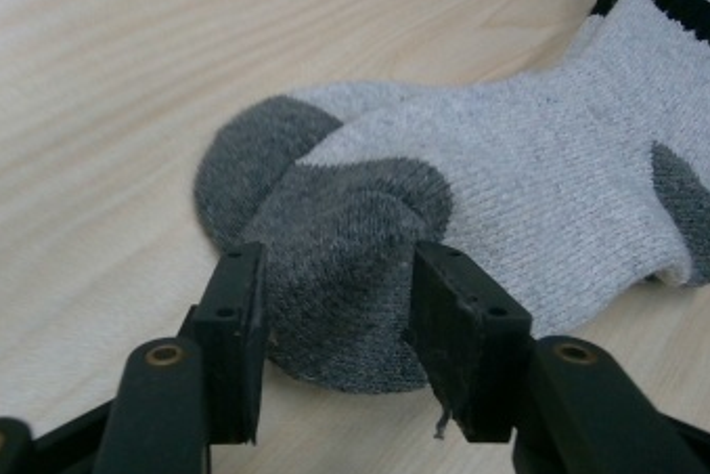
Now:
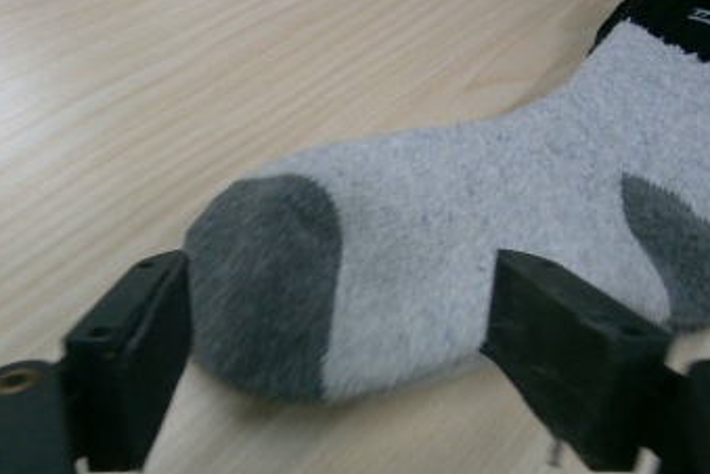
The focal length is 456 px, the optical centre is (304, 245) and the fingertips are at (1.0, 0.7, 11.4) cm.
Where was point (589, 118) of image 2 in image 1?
[620, 84]
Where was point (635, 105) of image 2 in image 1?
[654, 74]
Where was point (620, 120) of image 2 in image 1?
[645, 88]
